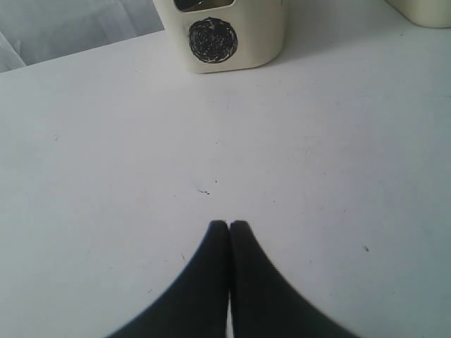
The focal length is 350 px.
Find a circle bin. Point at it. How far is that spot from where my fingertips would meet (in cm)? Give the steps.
Where the fingertips would meet: at (229, 245), depth ≈ 12.0 cm
Circle bin: at (261, 36), depth ≈ 44.7 cm
Forward = object depth − fingertip depth = 44.7 − 12.0 = 32.7 cm
Right of the fingertips ≈ 4.5 cm
Down from the fingertips ≈ -18.2 cm
Total distance = √(forward² + right² + down²) = √(32.7² + 4.5² + (-18.2)²) = 37.7 cm
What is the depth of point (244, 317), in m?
0.066
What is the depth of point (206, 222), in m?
0.298
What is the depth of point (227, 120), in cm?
40.8
